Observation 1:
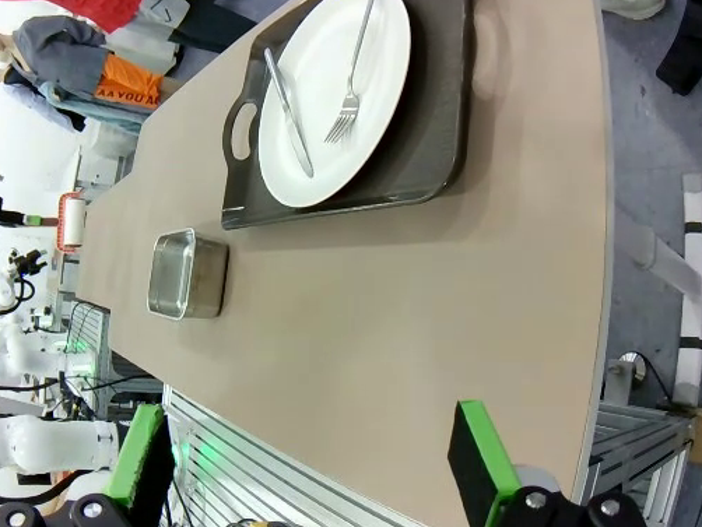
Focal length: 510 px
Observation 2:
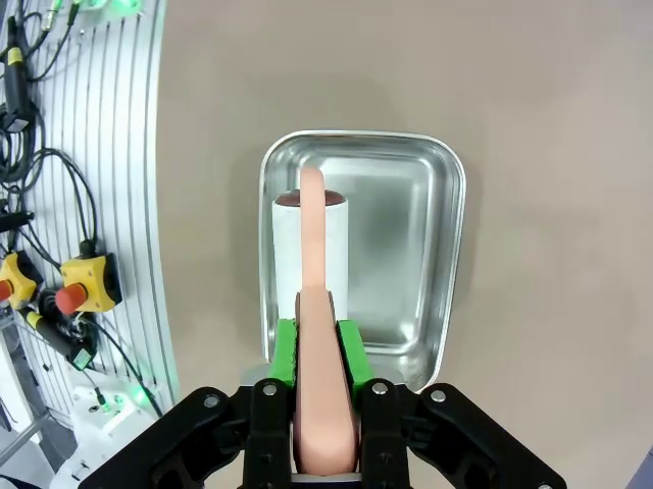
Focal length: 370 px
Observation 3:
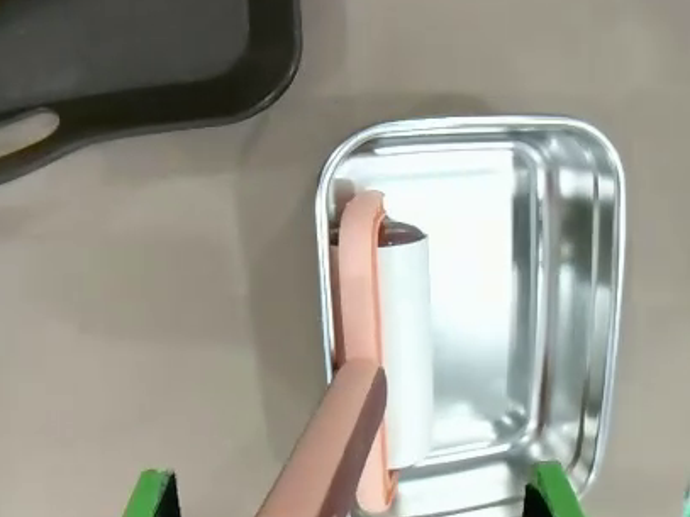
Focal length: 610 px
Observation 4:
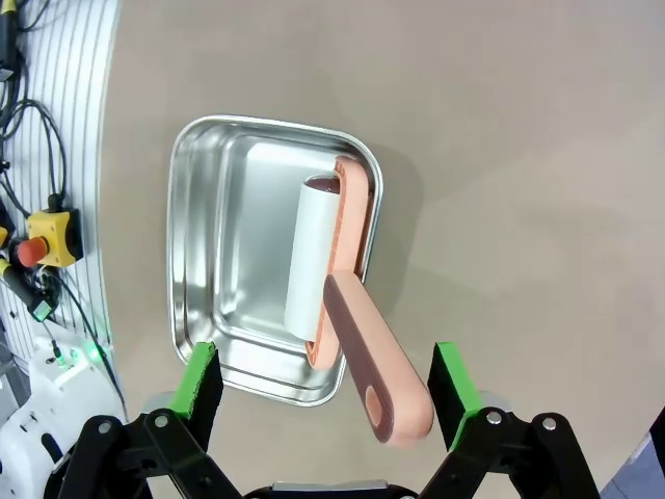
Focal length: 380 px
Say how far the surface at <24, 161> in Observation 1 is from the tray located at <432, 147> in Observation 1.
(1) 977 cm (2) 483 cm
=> 2
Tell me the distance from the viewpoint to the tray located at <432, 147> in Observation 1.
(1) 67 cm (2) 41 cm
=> 2
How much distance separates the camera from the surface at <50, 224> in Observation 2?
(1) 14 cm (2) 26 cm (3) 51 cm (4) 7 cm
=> 3
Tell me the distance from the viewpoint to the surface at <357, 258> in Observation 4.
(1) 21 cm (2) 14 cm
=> 1
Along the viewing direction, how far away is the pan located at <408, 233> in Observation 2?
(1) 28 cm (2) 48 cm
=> 1
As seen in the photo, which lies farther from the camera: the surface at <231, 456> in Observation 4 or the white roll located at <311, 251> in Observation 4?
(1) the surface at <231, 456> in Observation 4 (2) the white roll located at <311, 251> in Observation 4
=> 1
